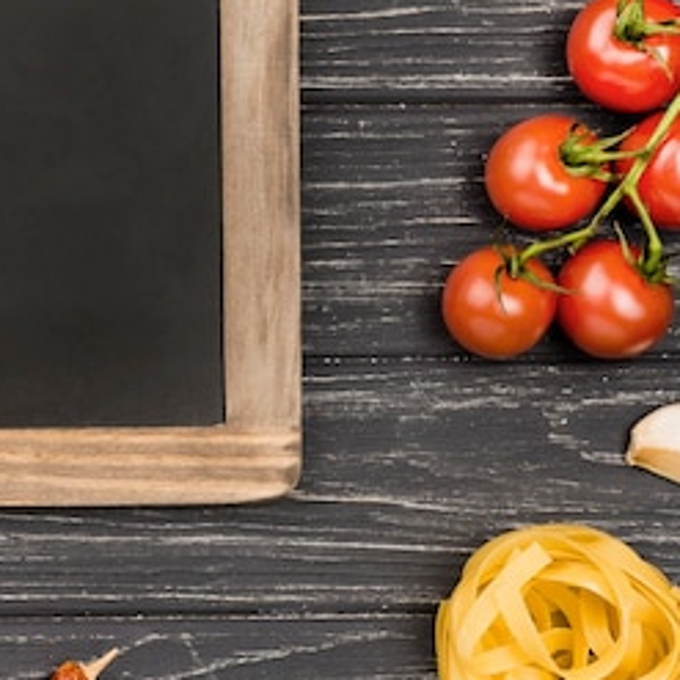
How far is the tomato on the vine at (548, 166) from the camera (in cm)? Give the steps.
Opposite edges: (483, 173), (610, 173)
Physical size ~ 3.5 cm
Size in the image = 610 - 483 = 127 px
Focal length ~ 3230 px
Depth = focal length * physical size / size in the image = 3230 * 3.5 / 127 = 89.0 cm
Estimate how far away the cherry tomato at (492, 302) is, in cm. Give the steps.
Opposite edges: (440, 300), (558, 300)
Physical size ~ 3.3 cm
Size in the image = 558 - 440 = 118 px
Depth = focal length * physical size / size in the image = 3230 * 3.3 / 118 = 90.3 cm
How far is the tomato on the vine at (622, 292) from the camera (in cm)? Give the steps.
Opposite edges: (615, 238), (615, 360)
Physical size ~ 3.4 cm
Size in the image = 360 - 238 = 122 px
Depth = focal length * physical size / size in the image = 3230 * 3.4 / 122 = 90.0 cm
